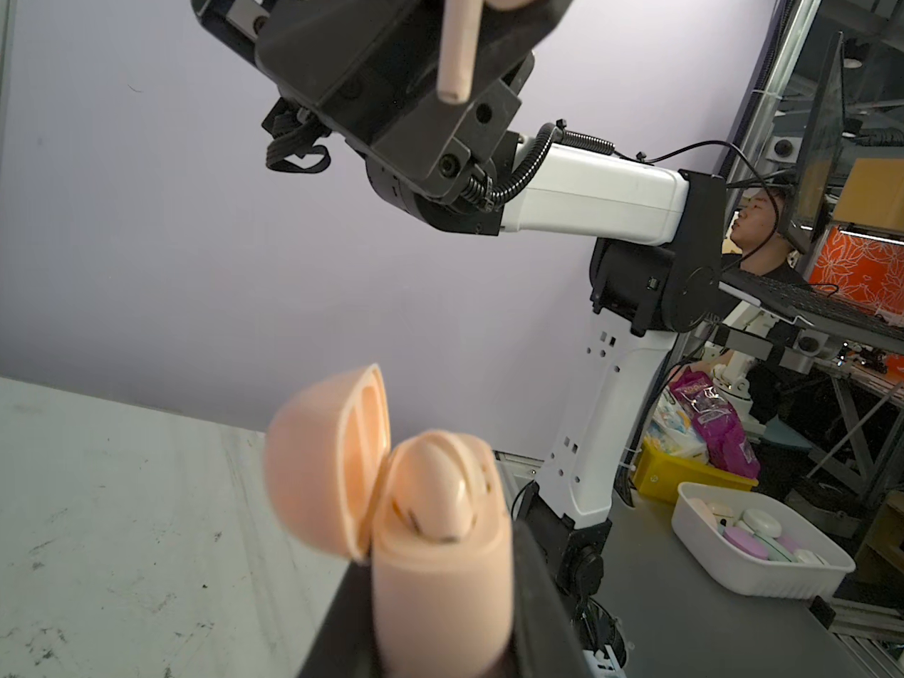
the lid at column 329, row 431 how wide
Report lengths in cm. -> 2.0 cm
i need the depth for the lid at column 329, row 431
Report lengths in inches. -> 3.1 in
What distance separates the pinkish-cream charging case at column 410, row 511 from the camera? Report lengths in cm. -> 7.3 cm
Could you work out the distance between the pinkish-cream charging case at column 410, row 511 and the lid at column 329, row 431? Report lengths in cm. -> 1.7 cm
